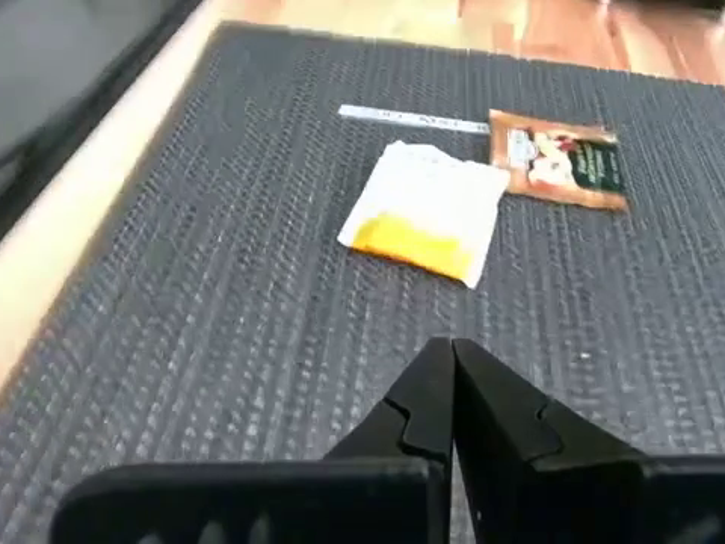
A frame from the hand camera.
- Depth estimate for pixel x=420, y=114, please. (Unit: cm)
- 30.0cm
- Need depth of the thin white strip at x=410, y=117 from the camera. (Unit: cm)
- 29.9cm
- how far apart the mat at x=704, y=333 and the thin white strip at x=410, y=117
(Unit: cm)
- 19.8cm
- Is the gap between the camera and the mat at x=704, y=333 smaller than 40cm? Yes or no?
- yes
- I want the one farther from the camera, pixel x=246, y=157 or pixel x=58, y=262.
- pixel x=246, y=157
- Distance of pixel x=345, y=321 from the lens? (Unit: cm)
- 21.1cm
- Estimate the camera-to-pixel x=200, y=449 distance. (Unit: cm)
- 17.9cm
